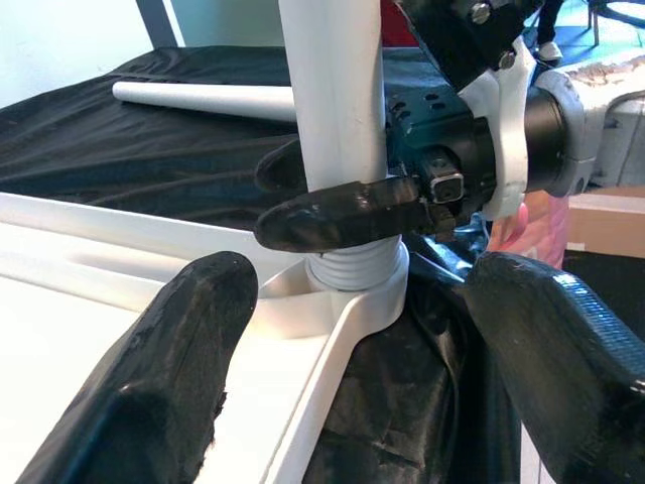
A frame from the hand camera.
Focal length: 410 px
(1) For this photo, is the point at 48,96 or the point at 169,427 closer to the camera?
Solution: It looks like the point at 169,427 is nearer.
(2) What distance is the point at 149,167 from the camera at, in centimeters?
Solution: The camera is 38.6 cm from the point at 149,167.
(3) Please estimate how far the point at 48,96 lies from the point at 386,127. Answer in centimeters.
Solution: Close to 67.1 cm.
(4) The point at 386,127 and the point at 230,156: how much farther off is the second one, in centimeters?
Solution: 20.1 cm farther.
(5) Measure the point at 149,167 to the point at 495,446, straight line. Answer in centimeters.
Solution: That's roughly 35.8 cm.
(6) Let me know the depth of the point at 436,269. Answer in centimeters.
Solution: Maybe 22.8 cm.
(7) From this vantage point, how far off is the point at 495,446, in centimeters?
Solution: The camera is 18.2 cm from the point at 495,446.
